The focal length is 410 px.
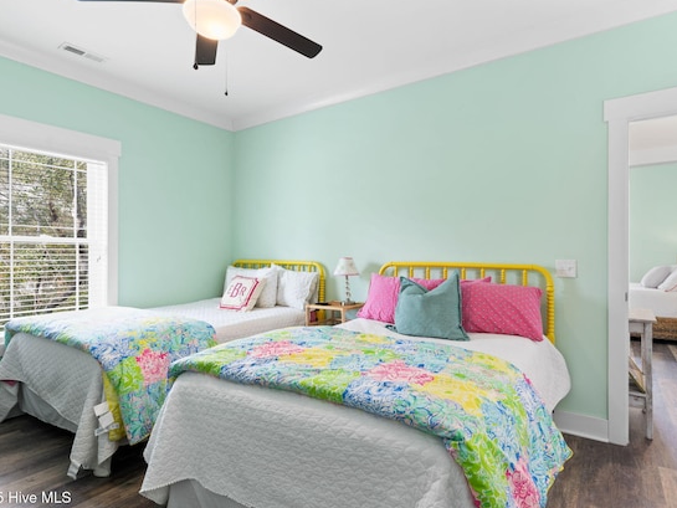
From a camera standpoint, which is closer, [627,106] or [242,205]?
[627,106]

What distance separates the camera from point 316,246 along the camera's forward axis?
403cm

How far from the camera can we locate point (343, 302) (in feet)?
12.1

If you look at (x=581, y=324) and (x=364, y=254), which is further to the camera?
(x=364, y=254)

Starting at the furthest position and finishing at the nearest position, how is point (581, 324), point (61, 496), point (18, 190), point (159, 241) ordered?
point (159, 241) > point (18, 190) > point (581, 324) > point (61, 496)

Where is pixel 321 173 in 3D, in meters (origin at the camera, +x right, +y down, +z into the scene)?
(-0.16, -0.79, 3.97)

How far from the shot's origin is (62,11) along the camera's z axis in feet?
8.69

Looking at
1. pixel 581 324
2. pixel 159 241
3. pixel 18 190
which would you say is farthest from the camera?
pixel 159 241

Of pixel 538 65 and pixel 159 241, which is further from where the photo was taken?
pixel 159 241

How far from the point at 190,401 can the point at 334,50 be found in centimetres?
259

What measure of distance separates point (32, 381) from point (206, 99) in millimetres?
2810

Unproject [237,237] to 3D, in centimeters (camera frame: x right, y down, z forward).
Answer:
(-114, -18, 470)

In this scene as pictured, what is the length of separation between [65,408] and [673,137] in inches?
215

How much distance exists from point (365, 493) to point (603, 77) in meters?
2.79

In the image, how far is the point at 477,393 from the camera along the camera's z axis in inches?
56.9

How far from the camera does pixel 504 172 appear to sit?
114 inches

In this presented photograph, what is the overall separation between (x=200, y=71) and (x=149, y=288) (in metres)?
2.03

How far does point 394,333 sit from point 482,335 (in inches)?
21.6

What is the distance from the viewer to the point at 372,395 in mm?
1378

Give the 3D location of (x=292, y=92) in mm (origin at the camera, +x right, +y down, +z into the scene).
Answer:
(-431, -1529, 3881)

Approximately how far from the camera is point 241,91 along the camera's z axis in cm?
386

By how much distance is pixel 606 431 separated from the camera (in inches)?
99.3

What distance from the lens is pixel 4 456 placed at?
8.18 feet
